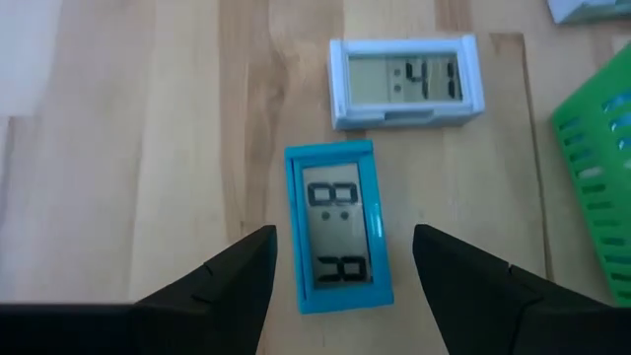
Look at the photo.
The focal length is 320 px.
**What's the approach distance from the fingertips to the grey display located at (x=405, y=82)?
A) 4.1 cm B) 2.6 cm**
A

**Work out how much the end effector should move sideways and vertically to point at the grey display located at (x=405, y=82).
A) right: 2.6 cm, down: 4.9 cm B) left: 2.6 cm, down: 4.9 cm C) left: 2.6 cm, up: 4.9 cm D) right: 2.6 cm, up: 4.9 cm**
D

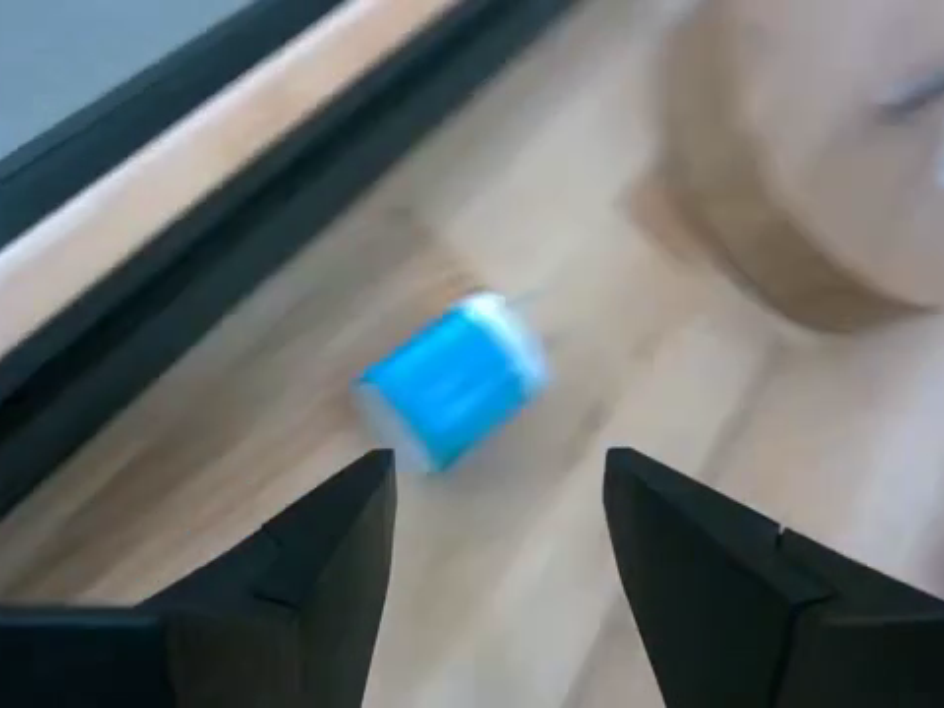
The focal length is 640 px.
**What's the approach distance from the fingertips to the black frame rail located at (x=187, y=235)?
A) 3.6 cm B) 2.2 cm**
A

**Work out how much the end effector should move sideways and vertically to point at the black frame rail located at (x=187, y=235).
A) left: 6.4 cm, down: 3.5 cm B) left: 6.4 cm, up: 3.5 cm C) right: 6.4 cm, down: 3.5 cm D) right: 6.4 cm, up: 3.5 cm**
B

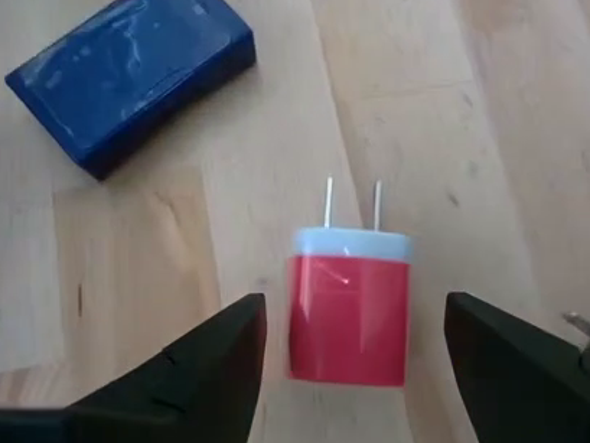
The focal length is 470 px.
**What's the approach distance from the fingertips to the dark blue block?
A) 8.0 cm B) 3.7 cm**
B

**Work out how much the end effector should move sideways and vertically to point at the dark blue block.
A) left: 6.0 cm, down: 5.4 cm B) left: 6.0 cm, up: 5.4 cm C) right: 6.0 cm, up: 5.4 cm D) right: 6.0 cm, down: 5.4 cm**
B

